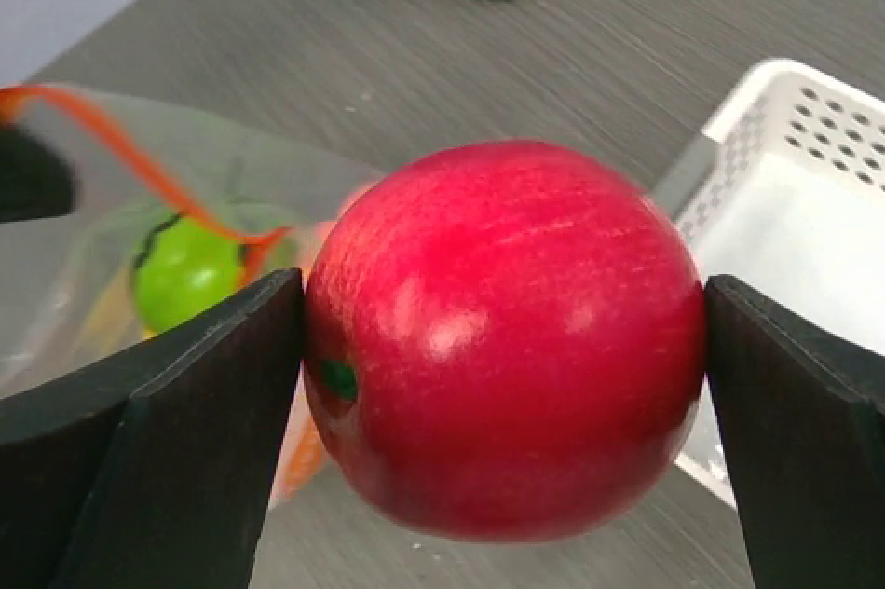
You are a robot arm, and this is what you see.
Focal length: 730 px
**Can you tell whether the red fruit is broader than 4 cm?**
yes

